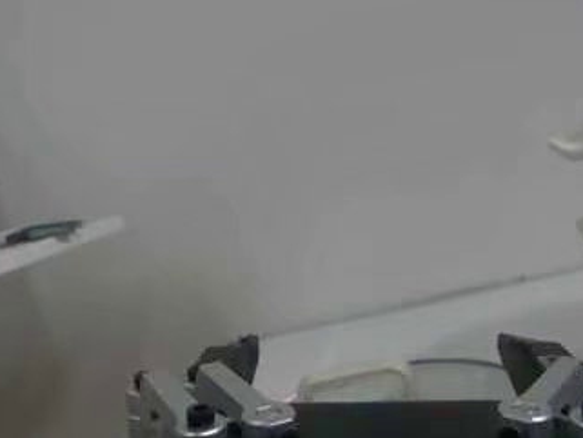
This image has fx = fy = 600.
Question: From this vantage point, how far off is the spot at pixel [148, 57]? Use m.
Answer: 0.782 m.

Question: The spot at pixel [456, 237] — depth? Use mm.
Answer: 731 mm.

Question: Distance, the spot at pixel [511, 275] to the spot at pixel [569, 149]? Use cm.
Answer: 41.7 cm.

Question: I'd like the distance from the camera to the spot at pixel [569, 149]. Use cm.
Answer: 33.7 cm.

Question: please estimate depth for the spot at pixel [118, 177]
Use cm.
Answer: 82.2 cm.

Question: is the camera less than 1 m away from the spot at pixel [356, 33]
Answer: Yes.

